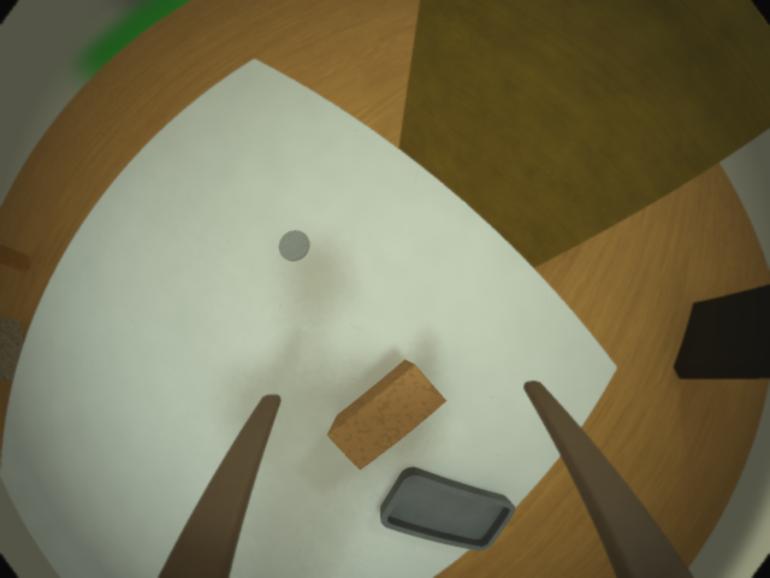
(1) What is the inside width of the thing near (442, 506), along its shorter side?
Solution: 4.2 cm
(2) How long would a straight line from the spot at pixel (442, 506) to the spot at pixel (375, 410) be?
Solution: 11.7 cm
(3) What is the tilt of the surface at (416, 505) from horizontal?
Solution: 0 degrees
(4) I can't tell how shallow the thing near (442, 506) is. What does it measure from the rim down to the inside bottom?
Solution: 1.1 cm
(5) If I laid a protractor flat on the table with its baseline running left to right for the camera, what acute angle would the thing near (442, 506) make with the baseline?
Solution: 27 degrees
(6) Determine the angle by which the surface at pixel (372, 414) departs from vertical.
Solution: 90 degrees
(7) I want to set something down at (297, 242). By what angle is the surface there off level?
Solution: 0 degrees
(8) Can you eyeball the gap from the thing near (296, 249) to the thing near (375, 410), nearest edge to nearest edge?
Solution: 10.6 cm
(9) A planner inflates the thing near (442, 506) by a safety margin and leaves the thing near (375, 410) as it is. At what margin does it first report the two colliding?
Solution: 3.7 cm
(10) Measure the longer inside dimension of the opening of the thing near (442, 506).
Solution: 9.1 cm
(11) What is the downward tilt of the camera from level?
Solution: 79 degrees
